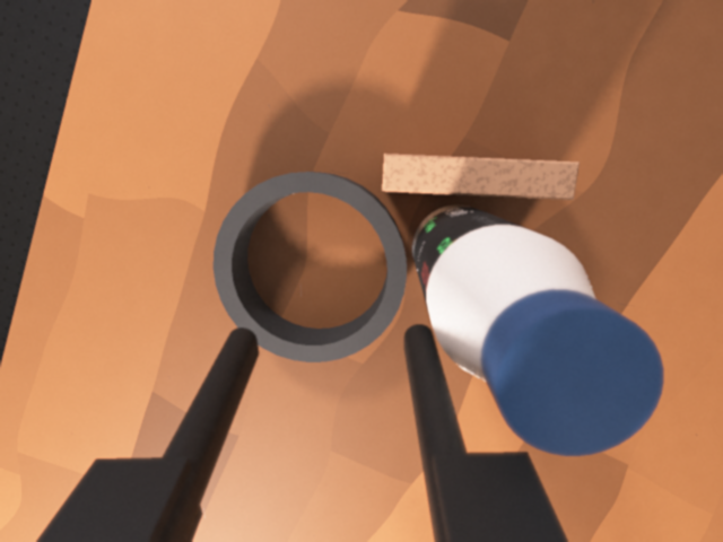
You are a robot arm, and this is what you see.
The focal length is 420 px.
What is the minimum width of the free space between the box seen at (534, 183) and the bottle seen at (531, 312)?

7 millimeters.

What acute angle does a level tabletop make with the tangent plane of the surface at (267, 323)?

89 degrees.

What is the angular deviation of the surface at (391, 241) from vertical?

90 degrees.

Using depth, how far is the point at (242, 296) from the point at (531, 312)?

161 millimeters.

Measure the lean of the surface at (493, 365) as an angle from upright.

1 degree.

